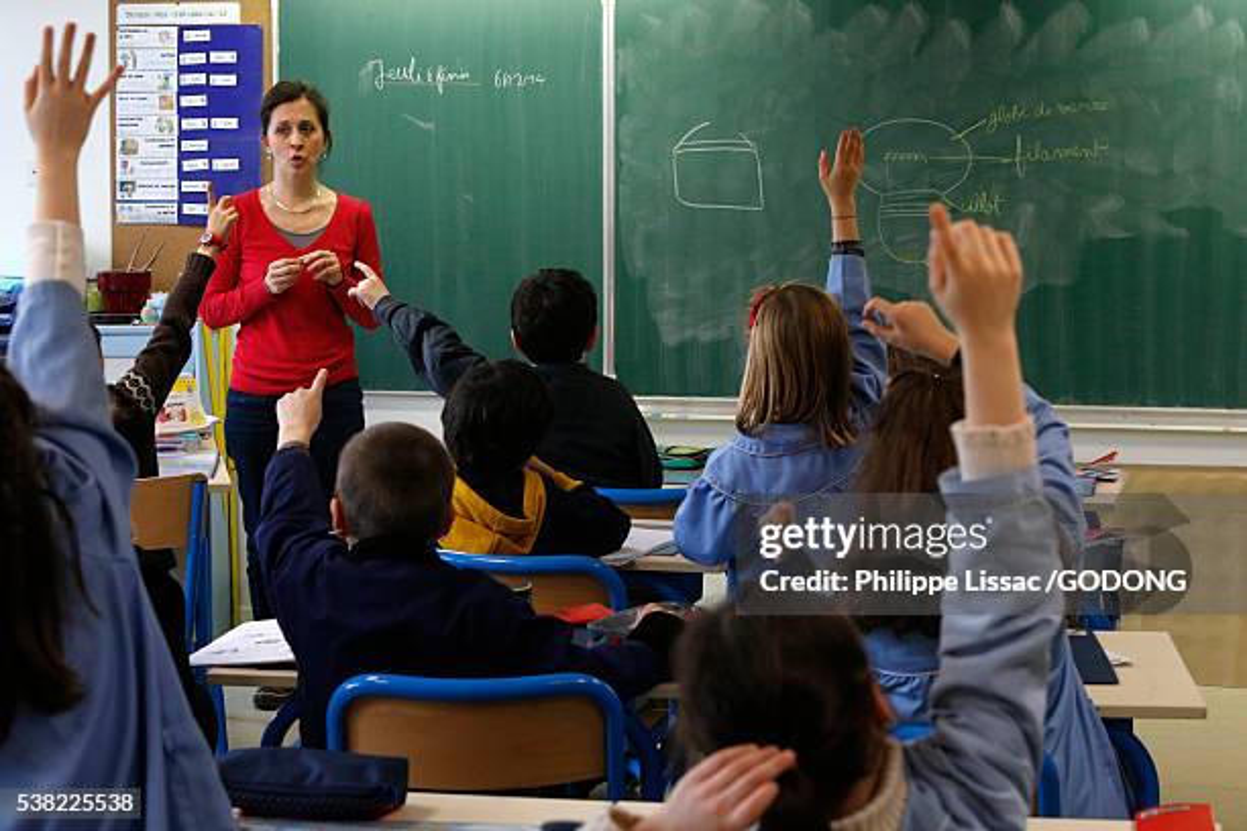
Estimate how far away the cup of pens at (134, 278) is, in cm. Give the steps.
Opposite edges: (138, 234), (115, 319)
True span ≈ 33.0 cm
Apparent span = √((138 - 115)² + (319 - 234)²) = 88 px
Focal length ≈ 1700 px
Depth = focal length · true span / apparent span = 1700 · 33.0 / 88 = 637.5 cm
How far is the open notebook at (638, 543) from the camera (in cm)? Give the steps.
Opposite edges: (601, 559), (673, 540)
True span ≈ 16.8 cm
Apparent span = √((673 - 601)² + (559 - 540)²) = 74 px
Depth = focal length · true span / apparent span = 1700 · 16.8 / 74 = 385.9 cm
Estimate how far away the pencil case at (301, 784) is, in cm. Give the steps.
Opposite edges: (222, 784), (408, 784)
True span ≈ 21.5 cm
Apparent span = 408 - 222 = 186 px
Depth = focal length · true span / apparent span = 1700 · 21.5 / 186 = 196.5 cm
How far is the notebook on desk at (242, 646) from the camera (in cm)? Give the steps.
Opposite edges: (189, 657), (290, 647)
True span ≈ 17.8 cm
Apparent span = √((290 - 189)² + (657 - 647)²) = 101 px
Depth = focal length · true span / apparent span = 1700 · 17.8 / 101 = 299.6 cm
